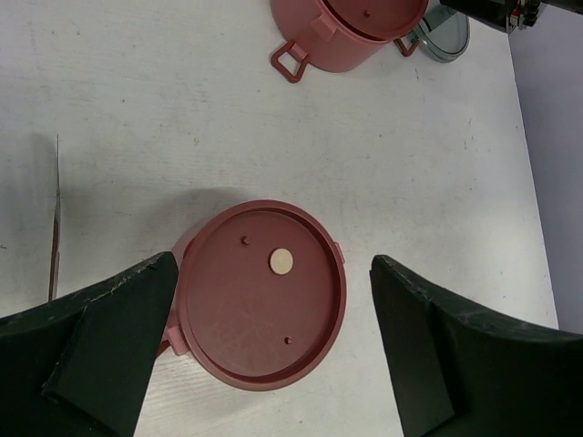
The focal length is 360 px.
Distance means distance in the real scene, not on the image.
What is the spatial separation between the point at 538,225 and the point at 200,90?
24.15 inches

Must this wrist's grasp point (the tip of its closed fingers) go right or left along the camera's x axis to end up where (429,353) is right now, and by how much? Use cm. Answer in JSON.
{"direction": "right", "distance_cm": 4.2}

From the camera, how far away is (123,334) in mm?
105

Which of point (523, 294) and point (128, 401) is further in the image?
point (523, 294)

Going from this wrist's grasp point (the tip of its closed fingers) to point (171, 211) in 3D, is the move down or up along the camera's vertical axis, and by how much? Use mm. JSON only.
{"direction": "up", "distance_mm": 26}

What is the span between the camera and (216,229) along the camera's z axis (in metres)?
0.268

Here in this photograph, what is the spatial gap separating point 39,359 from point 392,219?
42.0 cm

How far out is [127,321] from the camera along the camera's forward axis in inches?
4.25

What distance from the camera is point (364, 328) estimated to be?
0.405 meters

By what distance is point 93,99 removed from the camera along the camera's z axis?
294mm

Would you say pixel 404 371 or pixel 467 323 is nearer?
pixel 467 323

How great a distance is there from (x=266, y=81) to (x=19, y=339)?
0.360 m

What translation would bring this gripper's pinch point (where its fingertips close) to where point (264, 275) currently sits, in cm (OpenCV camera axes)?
(-1.1, 2.6, 13.5)

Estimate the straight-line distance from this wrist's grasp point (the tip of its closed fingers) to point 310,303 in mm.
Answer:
163

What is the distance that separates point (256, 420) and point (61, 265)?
21.7cm

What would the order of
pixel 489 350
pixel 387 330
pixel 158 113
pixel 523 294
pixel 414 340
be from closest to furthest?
pixel 489 350 → pixel 414 340 → pixel 387 330 → pixel 158 113 → pixel 523 294

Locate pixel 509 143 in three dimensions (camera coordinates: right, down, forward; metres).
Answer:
(0.387, -0.135, 0.610)

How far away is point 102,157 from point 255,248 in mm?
147

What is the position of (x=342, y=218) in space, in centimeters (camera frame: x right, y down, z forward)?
(6.6, -0.3, 40.9)

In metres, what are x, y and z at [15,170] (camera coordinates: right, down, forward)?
(-0.199, -0.038, 0.262)

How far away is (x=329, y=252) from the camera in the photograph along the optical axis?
311 mm

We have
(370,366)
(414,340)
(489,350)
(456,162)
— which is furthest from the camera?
(456,162)

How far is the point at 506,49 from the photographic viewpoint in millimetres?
650

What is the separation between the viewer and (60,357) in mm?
76

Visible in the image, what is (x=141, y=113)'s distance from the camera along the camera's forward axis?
31.2cm

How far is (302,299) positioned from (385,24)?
0.303 m

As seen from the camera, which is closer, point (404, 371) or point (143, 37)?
point (404, 371)
